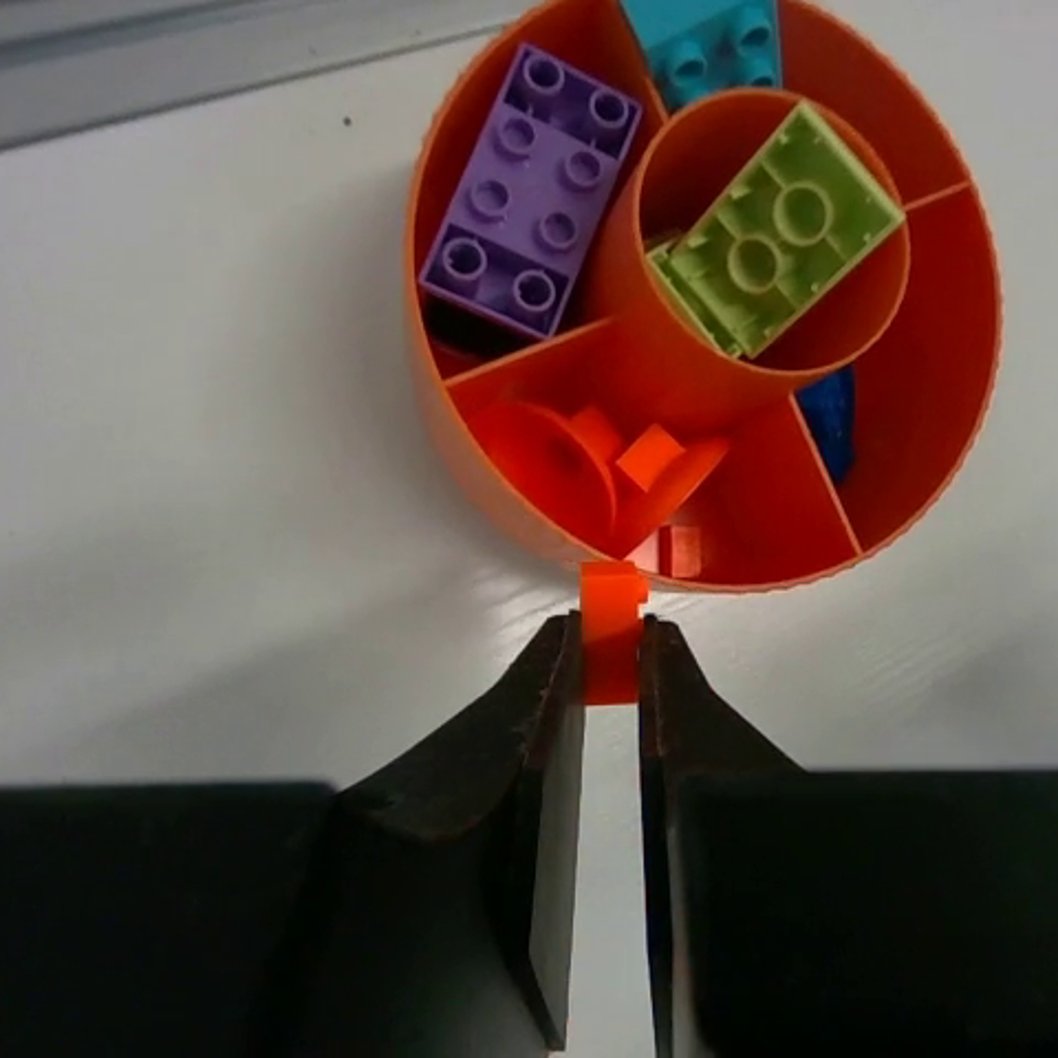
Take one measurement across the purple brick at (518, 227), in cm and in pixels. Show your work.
True size ≈ 6.2 cm
Opposite edges: (483, 313), (583, 76)
Size in the image = √((583 - 483)² + (313 - 76)²) = 257 px
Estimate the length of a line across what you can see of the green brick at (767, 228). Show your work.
True size ≈ 3.1 cm
Opposite edges: (730, 187), (825, 292)
Size in the image = √((825 - 730)² + (292 - 187)²) = 142 px
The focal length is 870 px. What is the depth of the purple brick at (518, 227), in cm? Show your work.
Distance = focal length × true size / size in the image = 870 × 6.2 / 257 = 21.0 cm
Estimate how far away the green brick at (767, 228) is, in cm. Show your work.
Distance = focal length × true size / size in the image = 870 × 3.1 / 142 = 19.0 cm
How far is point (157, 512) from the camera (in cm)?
24.7
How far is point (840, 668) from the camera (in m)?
0.305
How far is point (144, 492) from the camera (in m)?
0.247
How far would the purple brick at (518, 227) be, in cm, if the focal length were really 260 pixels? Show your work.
Distance = focal length × true size / size in the image = 260 × 6.2 / 257 = 6.3 cm
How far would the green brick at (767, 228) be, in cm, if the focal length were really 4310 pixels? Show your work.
Distance = focal length × true size / size in the image = 4310 × 3.1 / 142 = 94.1 cm
